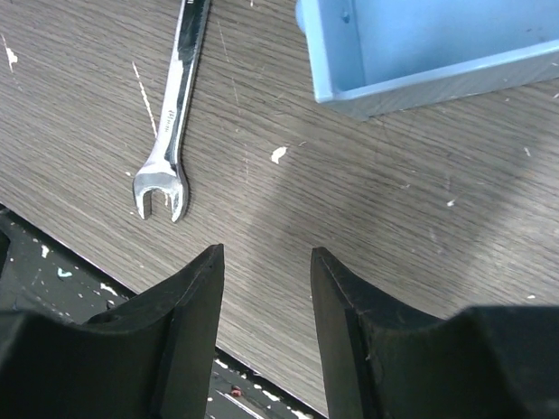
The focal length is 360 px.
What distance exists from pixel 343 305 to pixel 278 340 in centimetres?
11.5

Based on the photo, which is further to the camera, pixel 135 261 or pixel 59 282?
pixel 59 282

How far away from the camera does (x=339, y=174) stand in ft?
0.539

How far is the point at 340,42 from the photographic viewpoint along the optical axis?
10.0 cm

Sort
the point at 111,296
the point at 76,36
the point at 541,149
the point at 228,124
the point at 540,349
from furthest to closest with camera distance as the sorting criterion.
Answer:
the point at 111,296, the point at 76,36, the point at 228,124, the point at 541,149, the point at 540,349

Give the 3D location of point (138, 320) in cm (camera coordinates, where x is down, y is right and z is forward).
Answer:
(2.3, -2.9, 7.3)

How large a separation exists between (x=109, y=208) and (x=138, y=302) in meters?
0.146

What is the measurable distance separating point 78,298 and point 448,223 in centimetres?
22.9

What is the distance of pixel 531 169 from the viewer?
5.48 inches

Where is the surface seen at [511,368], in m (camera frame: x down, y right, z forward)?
(0.014, 0.020, 0.031)

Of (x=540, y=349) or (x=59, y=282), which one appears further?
(x=59, y=282)

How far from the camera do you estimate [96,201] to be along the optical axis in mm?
216

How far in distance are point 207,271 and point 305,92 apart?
0.315ft

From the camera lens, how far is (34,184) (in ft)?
0.759

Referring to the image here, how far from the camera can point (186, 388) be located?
0.085 meters

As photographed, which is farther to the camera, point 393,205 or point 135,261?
point 135,261

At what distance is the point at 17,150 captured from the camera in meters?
0.232

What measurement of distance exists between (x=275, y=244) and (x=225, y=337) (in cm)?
6.5

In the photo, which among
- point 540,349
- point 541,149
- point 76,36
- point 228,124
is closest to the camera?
point 540,349

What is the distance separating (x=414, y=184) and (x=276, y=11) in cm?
10.0

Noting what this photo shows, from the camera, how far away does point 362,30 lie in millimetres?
149

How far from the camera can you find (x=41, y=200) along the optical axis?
0.231 meters

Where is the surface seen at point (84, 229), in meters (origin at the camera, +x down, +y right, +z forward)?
(0.013, -0.125, 0.223)
